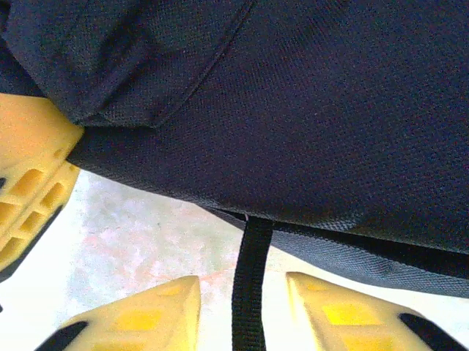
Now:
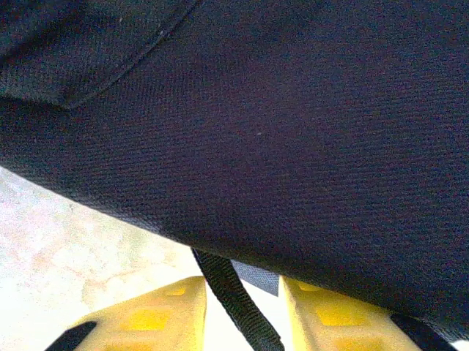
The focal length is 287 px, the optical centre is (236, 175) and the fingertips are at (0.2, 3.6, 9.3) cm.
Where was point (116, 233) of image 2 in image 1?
[198, 242]
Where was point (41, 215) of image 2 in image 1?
[137, 235]
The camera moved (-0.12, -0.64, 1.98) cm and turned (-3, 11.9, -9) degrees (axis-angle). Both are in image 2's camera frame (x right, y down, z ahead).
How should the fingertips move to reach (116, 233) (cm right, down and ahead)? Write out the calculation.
In image 1: (198, 242)
Lens distortion: small
Corrected for the turn = (198, 242) rotated by (3, -11.9, 9) degrees = (126, 218)
Shift in y = 218 - 233 = -15 px
Pixels from centre = 218 - 175 = 43 px
Depth = (focal length · move down - pixels from centre · move ahead) / shift = (287 · (-0.64) - 43 · 1.98) / (-15) = (-183.68 - 85.14) / (-15) = -268.82 / (-15) = 17.9 cm
Right of the camera = (x - centre x) · depth / focal length = (116 - 236) · 17.9 / 287 = -7.5 cm
Down from the camera = (y - centre y) · depth / focal length = (233 - 175) · 17.9 / 287 = 3.6 cm
From the fingertips = (right, down, depth) - fingertips = (-7.5, 3.6, 17.9) - (0.2, 3.6, 9.3) = (-7.7, 0.0, 8.6) cm
Between the fingers? no
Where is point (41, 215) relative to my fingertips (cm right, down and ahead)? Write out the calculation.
In image 1: (137, 235)
Lens distortion: small, but the point shifts too little to triangulate reliably
Depth by eye ≈ 18.1 cm
Right of the camera ≈ -12.5 cm
Down from the camera ≈ 2.5 cm
From the fingertips = (right, down, depth) - fingertips = (-12.5, 2.5, 18.1) - (0.2, 3.6, 9.3) = (-12.7, -1.1, 8.8) cm
Between the fingers? no
